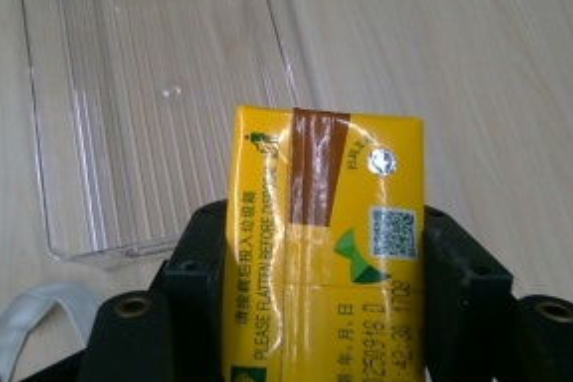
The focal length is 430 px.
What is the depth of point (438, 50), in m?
0.37
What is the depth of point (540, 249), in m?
0.34
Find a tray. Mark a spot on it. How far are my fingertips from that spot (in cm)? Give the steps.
Where the fingertips would meet: pixel (308, 226), depth ≈ 11.2 cm
Tray: pixel (152, 112), depth ≈ 33.6 cm
Forward = object depth - fingertip depth = 33.6 - 11.2 = 22.4 cm
Right of the fingertips ≈ -10.3 cm
Down from the fingertips ≈ -7.5 cm
Distance = √(forward² + right² + down²) = √(22.4² + (-10.3)² + (-7.5)²) = 25.8 cm
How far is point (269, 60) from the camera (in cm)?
35.6
